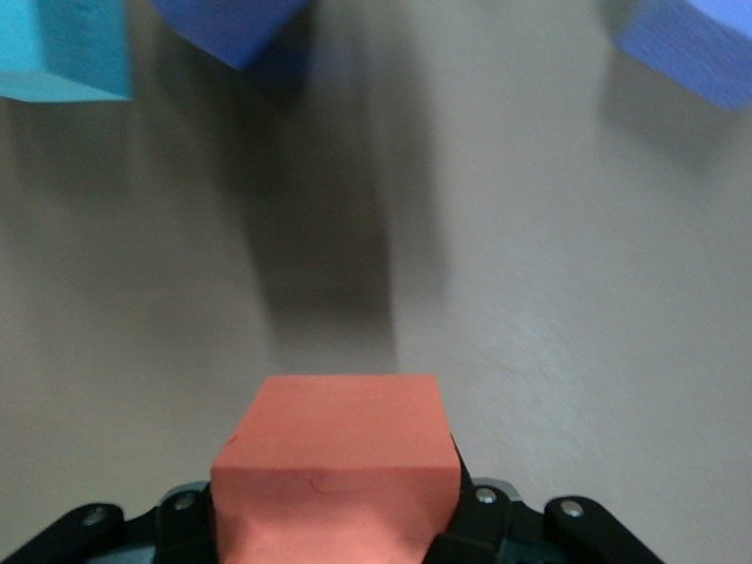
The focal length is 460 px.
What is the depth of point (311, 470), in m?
0.108
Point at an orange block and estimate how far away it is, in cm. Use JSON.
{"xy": [335, 470], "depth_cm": 10.8}
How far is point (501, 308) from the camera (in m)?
0.240
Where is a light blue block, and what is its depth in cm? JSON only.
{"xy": [64, 47], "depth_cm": 19.5}
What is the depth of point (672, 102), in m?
0.211
